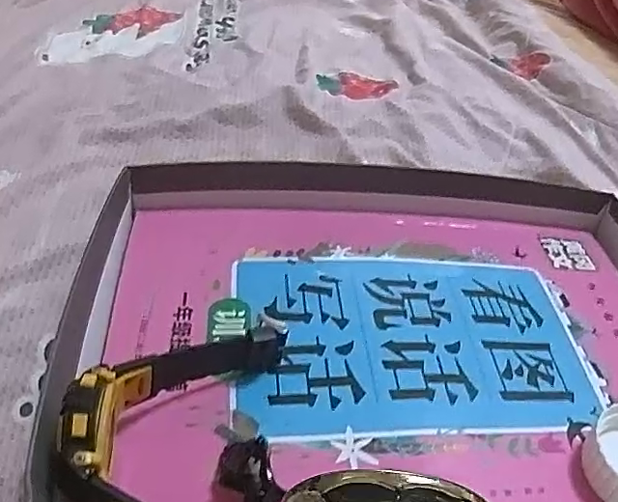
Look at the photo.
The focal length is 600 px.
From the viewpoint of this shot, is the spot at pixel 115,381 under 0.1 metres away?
No.
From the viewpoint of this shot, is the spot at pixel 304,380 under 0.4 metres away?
Yes.
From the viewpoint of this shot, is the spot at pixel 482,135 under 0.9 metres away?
Yes.
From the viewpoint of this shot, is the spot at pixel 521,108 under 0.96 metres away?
Yes.
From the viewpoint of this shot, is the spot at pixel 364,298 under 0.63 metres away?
Yes.
